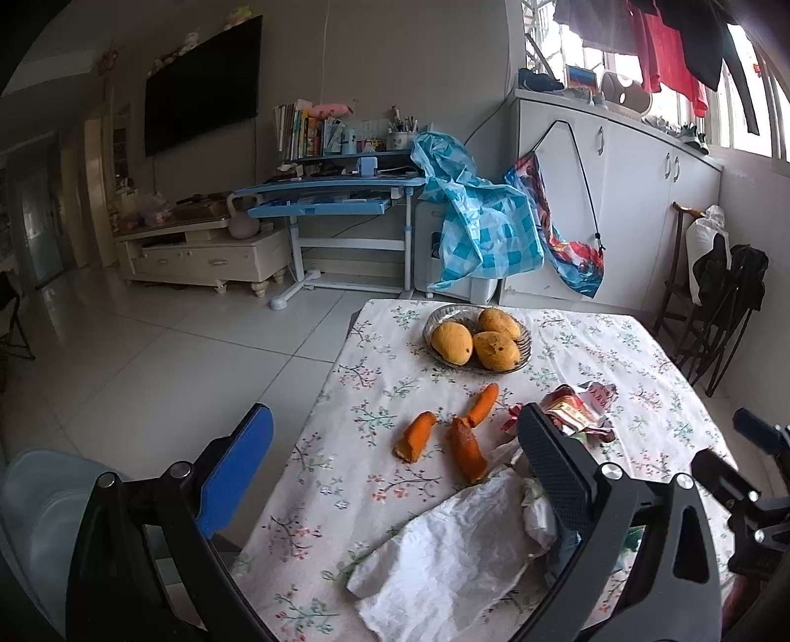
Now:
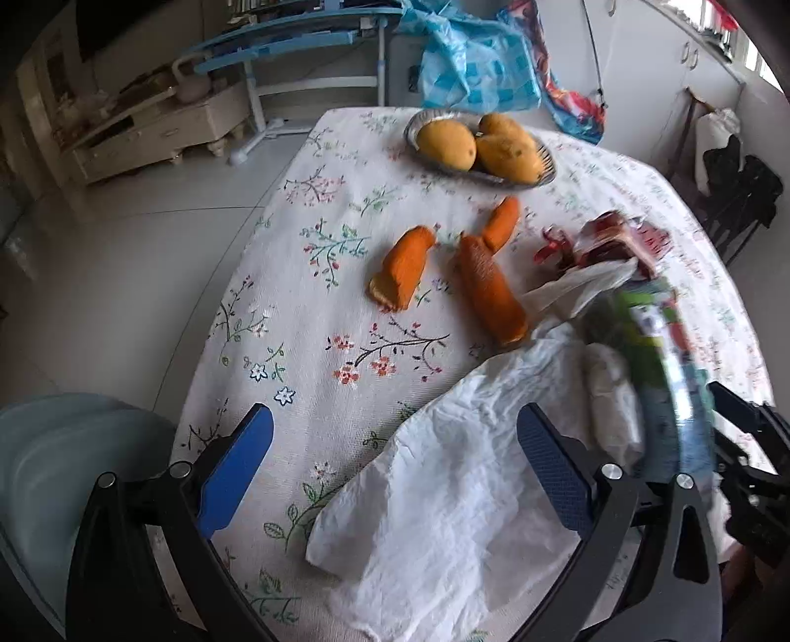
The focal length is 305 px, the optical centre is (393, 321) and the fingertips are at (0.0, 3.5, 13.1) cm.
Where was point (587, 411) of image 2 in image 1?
[520, 515]
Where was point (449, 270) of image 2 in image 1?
[444, 439]
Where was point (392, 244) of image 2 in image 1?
[410, 422]
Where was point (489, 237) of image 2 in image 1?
[471, 416]
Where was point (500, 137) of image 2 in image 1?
[490, 334]
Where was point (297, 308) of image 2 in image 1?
[350, 457]
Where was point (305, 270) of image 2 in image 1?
[355, 434]
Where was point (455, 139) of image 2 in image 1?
[457, 340]
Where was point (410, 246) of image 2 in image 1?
[420, 424]
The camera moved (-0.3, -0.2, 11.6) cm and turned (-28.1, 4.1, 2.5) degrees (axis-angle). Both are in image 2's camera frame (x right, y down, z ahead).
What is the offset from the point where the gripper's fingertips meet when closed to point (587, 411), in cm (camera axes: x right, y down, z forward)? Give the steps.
Match in image 1: (520, 515)
Lens distortion: noticeable, but triangulation still works here
With the camera's turn undone = (520, 515) rotated by (28.1, -4.1, -2.5) degrees = (482, 338)
Parallax in x = 482 − 587 = -105 px
Pixels from centre = 482 − 393 = 89 px
Depth = (focal length × move right − pixels from centre × move ahead) / parallax = (305 × (-0.3) − 89 × 11.6) / (-105) = (-91.5 − 1032.4) / (-105) = -1123.9 / (-105) = 10.7 cm
Right of the camera ≈ 8.3 cm
Down from the camera ≈ 3.8 cm
Offset = (right, down, depth) − fingertips = (8.3, 3.8, 10.7) − (0.0, 3.5, 13.1) = (8.3, 0.3, -2.4) cm
Would closing now pinch that exact spot? no
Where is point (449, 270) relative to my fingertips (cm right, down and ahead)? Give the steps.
Match in image 1: (444, 439)
Lens distortion: too large to triangulate
Estimated depth ≈ 17.7 cm
Right of the camera = (x − centre x) × depth / focal length = (449 − 393) × 17.7 / 305 = 3.2 cm
Down from the camera = (y − centre y) × depth / focal length = (270 − 321) × 17.7 / 305 = -3.0 cm
Offset = (right, down, depth) − fingertips = (3.2, -3.0, 17.7) − (0.0, 3.5, 13.1) = (3.2, -6.5, 4.6) cm
Would closing now pinch that exact spot? no
